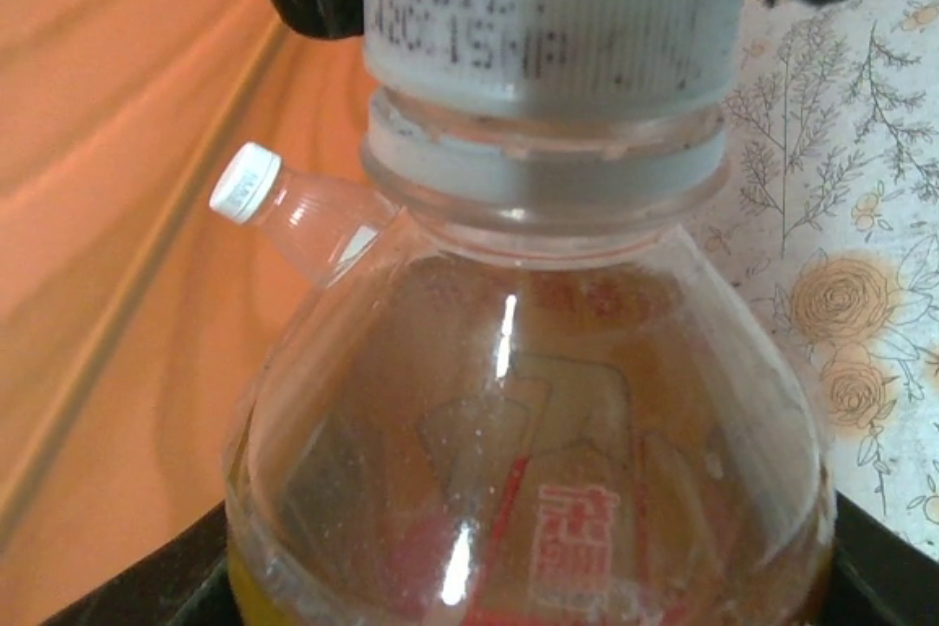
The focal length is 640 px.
The depth at the white cap at pixel <247, 179> is 12.1 inches.
The longest measurement of the white cap at pixel <247, 179> is around 1.5 inches.
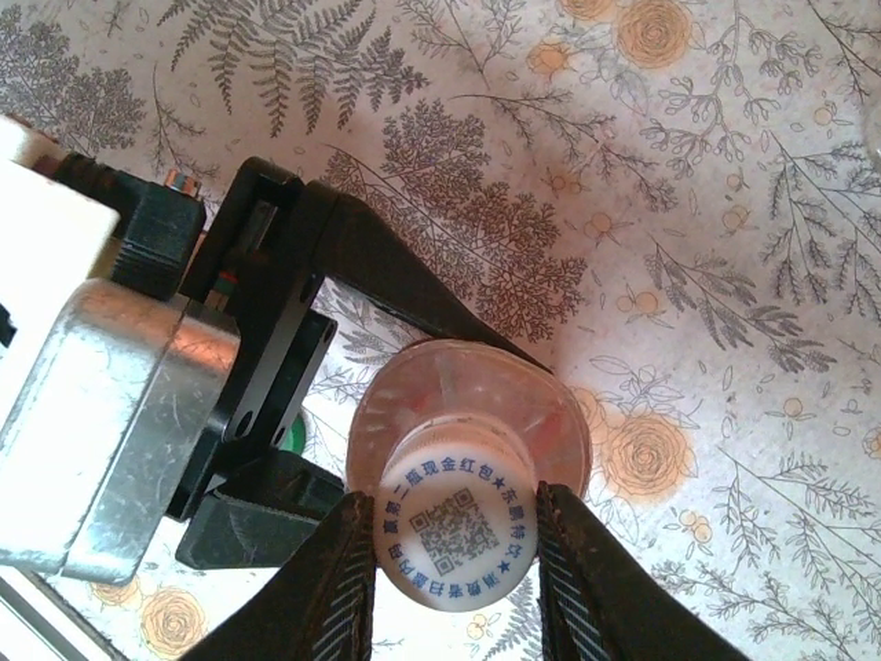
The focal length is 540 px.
The depth at the printed code at pixel <457, 536> is 3.4 inches.
